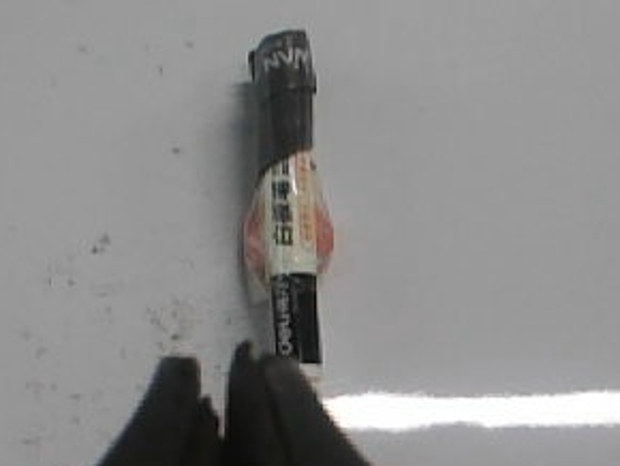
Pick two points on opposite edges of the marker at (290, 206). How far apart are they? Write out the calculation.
Physical size: about 2.3 cm
Edge pixels: (251, 206), (323, 206)
Apparent size = 323 - 251 = 72 px
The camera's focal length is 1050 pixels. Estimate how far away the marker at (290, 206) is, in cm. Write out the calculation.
Depth = focal length * physical size / apparent size = 1050 * 2.3 / 72 = 33.5 cm
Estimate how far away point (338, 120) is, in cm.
36.4
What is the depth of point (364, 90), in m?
0.367
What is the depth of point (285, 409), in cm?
10.5
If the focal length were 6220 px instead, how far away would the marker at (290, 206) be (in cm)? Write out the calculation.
Depth = focal length * physical size / apparent size = 6220 * 2.3 / 72 = 198.7 cm
